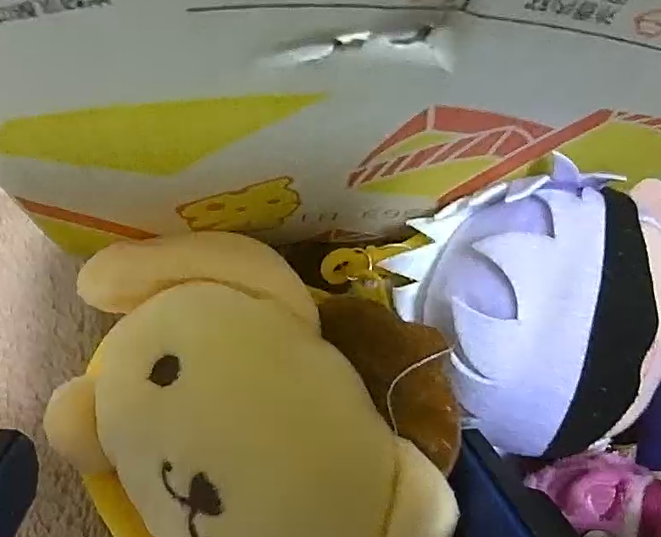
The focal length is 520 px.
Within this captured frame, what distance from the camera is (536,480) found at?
0.355ft

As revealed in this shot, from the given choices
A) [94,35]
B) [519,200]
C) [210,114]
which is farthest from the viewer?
[519,200]

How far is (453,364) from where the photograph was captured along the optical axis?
0.107 m

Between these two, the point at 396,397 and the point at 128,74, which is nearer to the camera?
the point at 128,74

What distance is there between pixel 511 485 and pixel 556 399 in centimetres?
2.2

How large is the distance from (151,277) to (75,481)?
6.2 cm

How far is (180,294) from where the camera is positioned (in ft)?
0.335

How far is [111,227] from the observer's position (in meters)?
0.116

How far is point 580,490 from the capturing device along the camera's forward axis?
0.327ft

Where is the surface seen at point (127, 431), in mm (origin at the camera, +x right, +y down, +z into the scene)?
(-38, 31, 91)

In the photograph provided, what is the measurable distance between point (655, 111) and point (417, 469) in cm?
8.4

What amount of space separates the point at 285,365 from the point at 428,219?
4.8 cm

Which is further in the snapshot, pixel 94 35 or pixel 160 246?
pixel 160 246

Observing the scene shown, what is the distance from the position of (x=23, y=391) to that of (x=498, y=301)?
12.4 cm

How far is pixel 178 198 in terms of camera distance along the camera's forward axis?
0.107 metres

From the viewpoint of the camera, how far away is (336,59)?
0.071 metres

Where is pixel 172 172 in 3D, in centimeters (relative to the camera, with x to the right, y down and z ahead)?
(-3.0, -1.9, 9.6)

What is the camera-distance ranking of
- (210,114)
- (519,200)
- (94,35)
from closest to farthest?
(94,35), (210,114), (519,200)

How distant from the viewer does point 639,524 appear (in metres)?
0.090

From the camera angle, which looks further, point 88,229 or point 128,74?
point 88,229

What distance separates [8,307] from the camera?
0.132m

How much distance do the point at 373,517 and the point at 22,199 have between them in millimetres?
95

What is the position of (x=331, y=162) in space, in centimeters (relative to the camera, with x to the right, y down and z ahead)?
(0.1, -2.1, 10.1)
